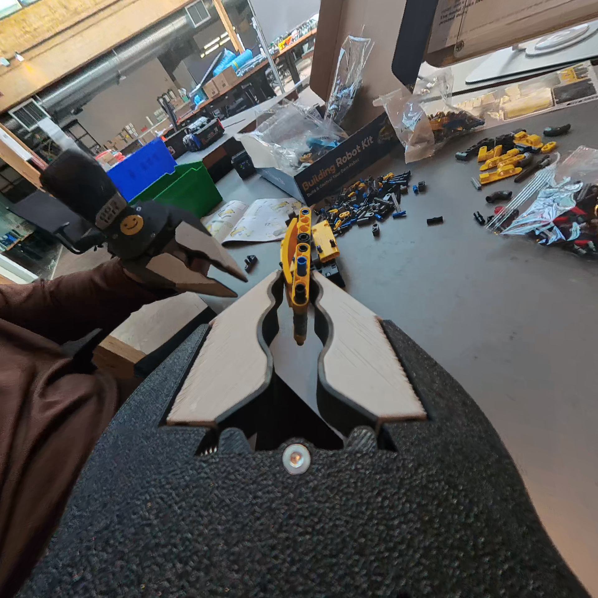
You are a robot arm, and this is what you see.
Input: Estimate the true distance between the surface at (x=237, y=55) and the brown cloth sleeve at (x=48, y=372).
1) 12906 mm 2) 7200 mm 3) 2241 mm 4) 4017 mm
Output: 4
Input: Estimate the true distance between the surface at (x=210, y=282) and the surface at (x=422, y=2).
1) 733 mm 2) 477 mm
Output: 2
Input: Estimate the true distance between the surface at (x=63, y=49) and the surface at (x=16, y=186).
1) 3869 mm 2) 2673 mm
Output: 2
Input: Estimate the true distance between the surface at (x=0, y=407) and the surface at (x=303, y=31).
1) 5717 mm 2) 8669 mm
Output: 1
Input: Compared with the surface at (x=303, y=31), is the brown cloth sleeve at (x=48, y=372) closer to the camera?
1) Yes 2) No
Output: 1
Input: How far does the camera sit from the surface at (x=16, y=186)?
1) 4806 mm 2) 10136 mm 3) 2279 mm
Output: 1
